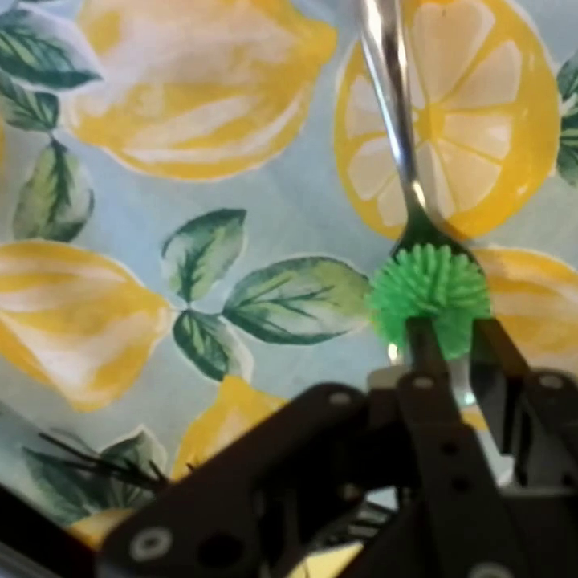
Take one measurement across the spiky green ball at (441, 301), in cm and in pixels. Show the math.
Physical span ≈ 4.0 cm
Edges: (371, 285), (490, 312)
Span in the image = √((490 − 371)² + (312 − 285)²) = 122 px
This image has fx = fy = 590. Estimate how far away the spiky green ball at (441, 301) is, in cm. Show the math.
Depth = focal length × physical span ÷ span in the image = 590 × 4.0 ÷ 122 = 19.3 cm
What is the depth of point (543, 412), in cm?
11.6
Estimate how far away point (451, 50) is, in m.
0.182
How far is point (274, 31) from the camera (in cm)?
18.1
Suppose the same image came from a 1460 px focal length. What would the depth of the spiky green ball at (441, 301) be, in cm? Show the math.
Depth = focal length × physical span ÷ span in the image = 1460 × 4.0 ÷ 122 = 47.9 cm
